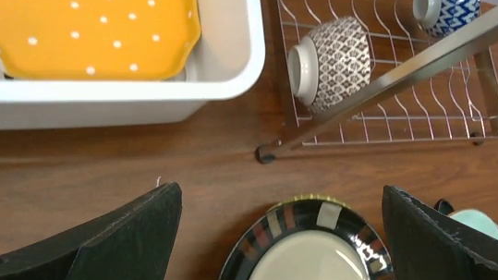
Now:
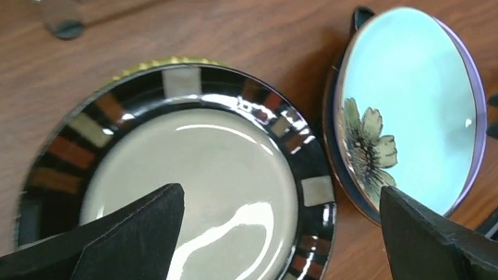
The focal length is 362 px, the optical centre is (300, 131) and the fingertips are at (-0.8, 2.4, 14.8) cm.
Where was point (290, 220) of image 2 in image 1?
out of view
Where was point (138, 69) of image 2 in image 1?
[308, 197]
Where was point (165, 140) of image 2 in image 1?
[306, 247]
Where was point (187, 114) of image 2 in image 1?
[323, 234]
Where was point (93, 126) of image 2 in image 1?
[276, 223]
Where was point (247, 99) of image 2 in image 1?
[360, 238]
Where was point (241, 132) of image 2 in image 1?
[349, 259]
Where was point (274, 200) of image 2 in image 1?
out of view
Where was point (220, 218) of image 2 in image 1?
out of view
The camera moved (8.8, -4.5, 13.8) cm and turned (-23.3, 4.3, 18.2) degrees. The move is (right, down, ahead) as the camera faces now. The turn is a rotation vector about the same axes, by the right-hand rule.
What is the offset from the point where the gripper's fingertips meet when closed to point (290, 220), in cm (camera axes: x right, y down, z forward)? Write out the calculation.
Same point in image 1: out of view, so can't triangulate
Estimated depth ≈ 30.3 cm
Right of the camera = (x - centre x) · depth / focal length = (290 - 300) · 30.3 / 362 = -0.8 cm
Down from the camera = (y - centre y) · depth / focal length = (220 - 131) · 30.3 / 362 = 7.4 cm
Offset = (right, down, depth) - fingertips = (-0.8, 7.4, 30.3) - (-0.8, 2.4, 14.8) = (0.0, 5.0, 15.5) cm
Between the fingers? no
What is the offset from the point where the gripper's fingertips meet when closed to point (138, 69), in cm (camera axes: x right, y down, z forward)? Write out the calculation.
Same point in image 1: (308, 197)
Lens distortion: small
With the camera's turn undone = (308, 197) rotated by (23.3, -4.3, -18.2) degrees = (278, 49)
Shift in x = 278 - 138 = 140 px
Pixels from centre = 278 - 300 = -22 px
Depth = (focal length · move right - pixels from centre · move ahead) / shift = (362 · 8.8 - (-22) · 13.8) / 140 = (3185.6 - (-303.6)) / 140 = 3489.2 / 140 = 24.9 cm
Right of the camera ≈ -11.3 cm
Down from the camera ≈ -4.3 cm
Offset = (right, down, depth) - fingertips = (-11.3, -4.3, 24.9) - (-0.8, 2.4, 14.8) = (-10.5, -6.7, 10.1) cm
Between the fingers? no
